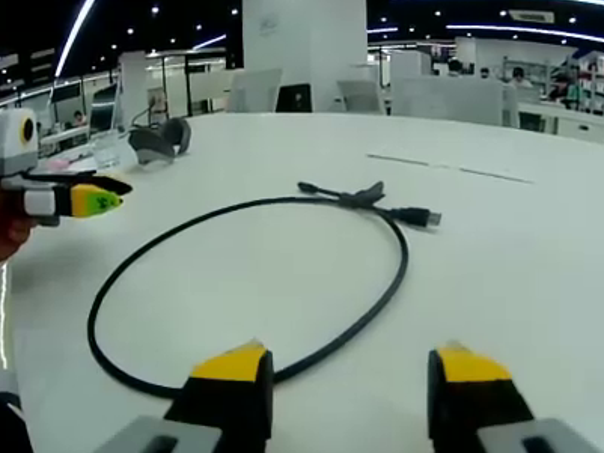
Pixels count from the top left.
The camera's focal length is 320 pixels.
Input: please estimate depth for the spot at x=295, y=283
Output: ~23 cm
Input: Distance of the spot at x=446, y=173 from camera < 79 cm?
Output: yes
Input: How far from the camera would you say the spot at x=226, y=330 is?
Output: ~19 cm
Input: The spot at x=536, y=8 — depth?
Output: ~347 cm
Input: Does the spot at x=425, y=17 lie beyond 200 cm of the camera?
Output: yes
